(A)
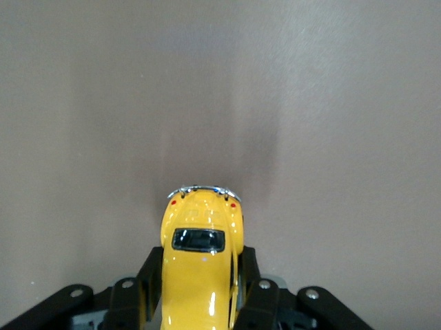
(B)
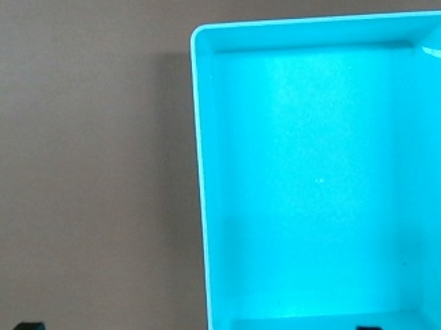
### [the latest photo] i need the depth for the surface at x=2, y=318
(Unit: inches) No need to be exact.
24

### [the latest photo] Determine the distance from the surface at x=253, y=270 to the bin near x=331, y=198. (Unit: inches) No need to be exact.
5

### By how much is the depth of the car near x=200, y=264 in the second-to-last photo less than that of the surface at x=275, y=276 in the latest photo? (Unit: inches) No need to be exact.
18

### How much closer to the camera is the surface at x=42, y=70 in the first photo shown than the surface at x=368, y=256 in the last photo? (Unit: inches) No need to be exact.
16

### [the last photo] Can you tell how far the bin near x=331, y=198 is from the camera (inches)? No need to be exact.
22

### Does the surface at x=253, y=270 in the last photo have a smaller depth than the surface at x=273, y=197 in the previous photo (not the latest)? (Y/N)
N.

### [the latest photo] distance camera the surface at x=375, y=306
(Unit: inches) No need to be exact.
23

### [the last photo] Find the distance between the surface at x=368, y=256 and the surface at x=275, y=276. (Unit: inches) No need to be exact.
4

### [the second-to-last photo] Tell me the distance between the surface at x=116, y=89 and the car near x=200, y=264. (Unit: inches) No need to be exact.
5

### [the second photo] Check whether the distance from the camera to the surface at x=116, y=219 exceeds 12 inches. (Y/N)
Y.

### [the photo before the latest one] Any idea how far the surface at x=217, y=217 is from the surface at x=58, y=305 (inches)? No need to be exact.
3

